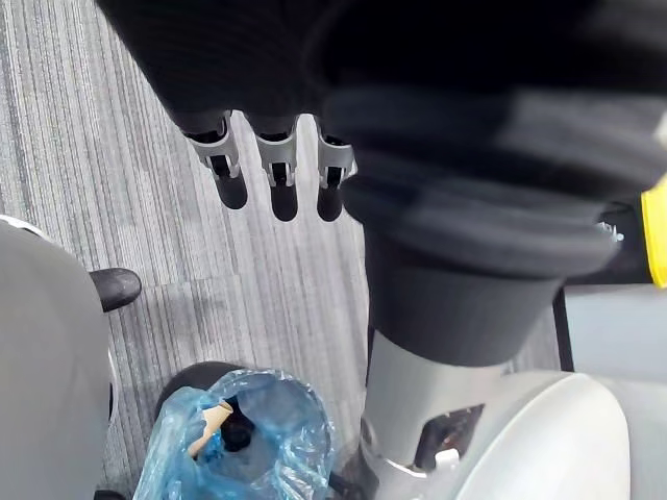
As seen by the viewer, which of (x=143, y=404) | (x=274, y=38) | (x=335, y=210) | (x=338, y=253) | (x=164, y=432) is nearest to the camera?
(x=274, y=38)

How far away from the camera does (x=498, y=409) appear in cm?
66.7

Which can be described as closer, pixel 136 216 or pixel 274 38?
pixel 274 38

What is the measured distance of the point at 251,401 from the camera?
1.513 ft

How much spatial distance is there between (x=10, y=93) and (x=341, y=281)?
67.8cm

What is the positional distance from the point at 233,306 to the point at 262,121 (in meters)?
0.590

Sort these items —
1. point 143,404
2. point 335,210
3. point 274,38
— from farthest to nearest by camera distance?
point 143,404, point 335,210, point 274,38

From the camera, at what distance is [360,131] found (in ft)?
0.198

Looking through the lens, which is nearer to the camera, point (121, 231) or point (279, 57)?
point (279, 57)

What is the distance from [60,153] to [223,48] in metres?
0.644

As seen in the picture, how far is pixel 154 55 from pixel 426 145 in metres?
0.059

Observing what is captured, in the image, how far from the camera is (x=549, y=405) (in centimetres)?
60.7

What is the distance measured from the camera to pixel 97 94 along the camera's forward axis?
0.548m

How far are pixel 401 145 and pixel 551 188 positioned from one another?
0.026 metres

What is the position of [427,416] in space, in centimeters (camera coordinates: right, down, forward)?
(1.9, 3.4, 6.9)

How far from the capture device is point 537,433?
21.45 inches

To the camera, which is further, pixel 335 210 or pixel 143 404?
pixel 143 404

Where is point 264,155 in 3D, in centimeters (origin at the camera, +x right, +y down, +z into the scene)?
(-3.5, -4.7, 14.3)

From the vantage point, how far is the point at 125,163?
1.827 ft

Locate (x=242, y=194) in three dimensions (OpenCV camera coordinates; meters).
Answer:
(-0.054, -0.036, 0.173)

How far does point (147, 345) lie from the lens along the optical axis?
549 mm

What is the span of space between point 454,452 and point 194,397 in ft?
1.370

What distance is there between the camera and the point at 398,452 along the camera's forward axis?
76 millimetres
